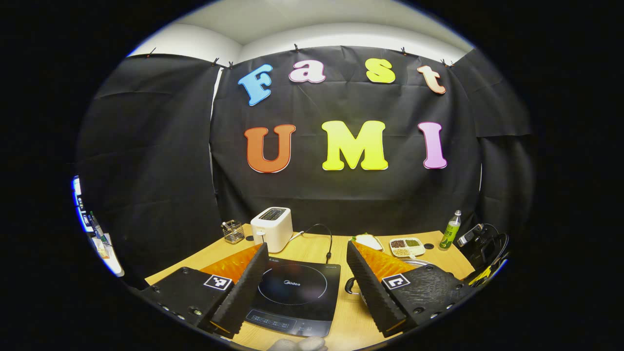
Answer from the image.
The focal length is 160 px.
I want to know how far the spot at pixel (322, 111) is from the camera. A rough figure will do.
around 0.74 metres

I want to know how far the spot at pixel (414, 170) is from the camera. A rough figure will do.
around 0.68 metres

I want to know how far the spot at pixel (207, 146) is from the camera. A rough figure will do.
around 0.79 metres

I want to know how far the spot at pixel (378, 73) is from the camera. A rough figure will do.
around 0.66 metres

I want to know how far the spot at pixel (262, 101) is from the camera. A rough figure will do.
around 0.77 metres

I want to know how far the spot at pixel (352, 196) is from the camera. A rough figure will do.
around 0.75 metres

